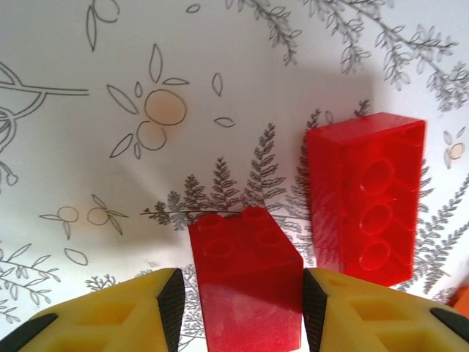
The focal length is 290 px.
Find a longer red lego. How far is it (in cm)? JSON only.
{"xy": [366, 198], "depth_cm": 9.3}
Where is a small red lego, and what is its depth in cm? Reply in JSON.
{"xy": [246, 282], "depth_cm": 8.2}
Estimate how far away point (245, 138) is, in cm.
10.0
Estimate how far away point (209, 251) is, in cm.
8.8
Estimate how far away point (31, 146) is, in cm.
8.4
